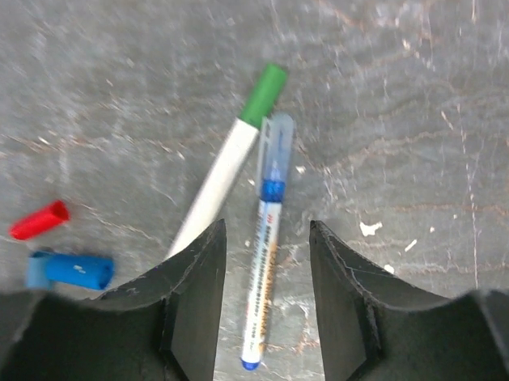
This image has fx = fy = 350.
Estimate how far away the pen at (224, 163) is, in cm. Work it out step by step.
Real size ≈ 1.4 cm
Endpoints: (215, 158), (239, 171)
Size in the image = √((239 - 215)² + (171 - 158)²) = 27 px
Depth = focal length · real size / size in the image = 350 · 1.4 / 27 = 18.1 cm
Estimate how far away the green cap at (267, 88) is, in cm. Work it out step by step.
Real size ≈ 3.1 cm
Endpoints: (249, 124), (279, 66)
Size in the image = √((279 - 249)² + (124 - 66)²) = 65 px
Depth = focal length · real size / size in the image = 350 · 3.1 / 65 = 16.7 cm
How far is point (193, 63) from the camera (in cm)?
17.9
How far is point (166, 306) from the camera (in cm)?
6.4
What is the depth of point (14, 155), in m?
0.197
